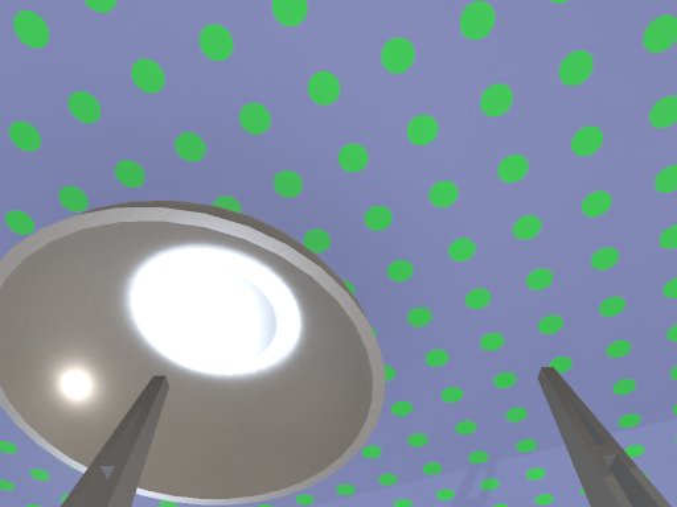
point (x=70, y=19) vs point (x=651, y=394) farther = Point (x=651, y=394)
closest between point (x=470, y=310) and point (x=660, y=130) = Point (x=660, y=130)
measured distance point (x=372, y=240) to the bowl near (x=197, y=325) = 5.8 cm
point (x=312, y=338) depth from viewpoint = 13.5 cm
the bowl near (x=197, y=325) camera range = 13.6 cm
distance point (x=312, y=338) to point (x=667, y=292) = 10.5 cm
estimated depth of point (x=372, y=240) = 12.6 cm
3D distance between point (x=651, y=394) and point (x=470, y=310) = 7.5 cm
